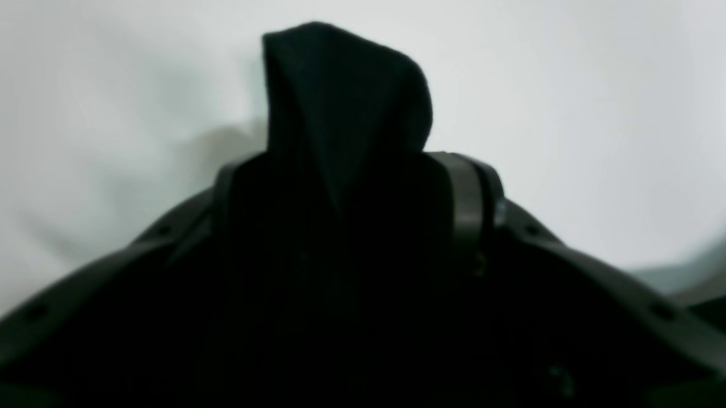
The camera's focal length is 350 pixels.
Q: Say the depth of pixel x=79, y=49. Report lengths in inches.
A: 6.7 in
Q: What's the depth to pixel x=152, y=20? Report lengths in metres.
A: 0.160 m
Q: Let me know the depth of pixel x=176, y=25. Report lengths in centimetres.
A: 15.7 cm
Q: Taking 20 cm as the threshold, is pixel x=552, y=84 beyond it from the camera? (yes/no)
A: no
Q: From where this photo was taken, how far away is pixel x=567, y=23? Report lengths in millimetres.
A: 122 mm
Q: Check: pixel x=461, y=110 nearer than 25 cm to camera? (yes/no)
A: yes
